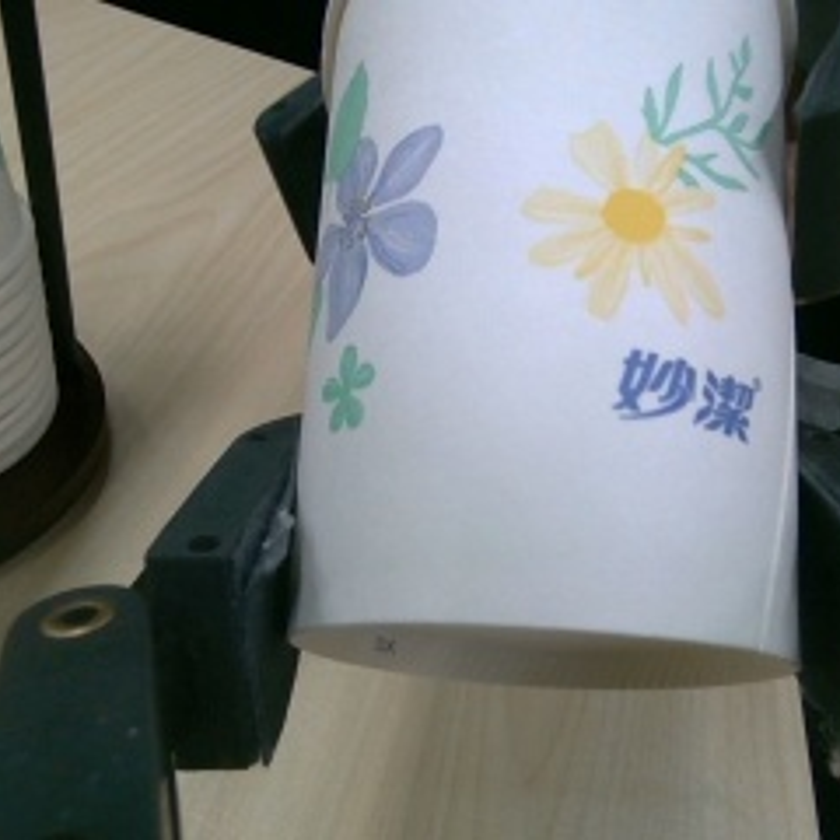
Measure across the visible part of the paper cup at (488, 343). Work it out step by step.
Physical span ≈ 5.0 cm
Opposite edges: (313, 343), (789, 343)
Span in the image = 789 − 313 = 476 px
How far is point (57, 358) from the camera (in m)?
0.202
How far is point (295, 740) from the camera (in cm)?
16.4
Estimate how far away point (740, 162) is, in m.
0.075
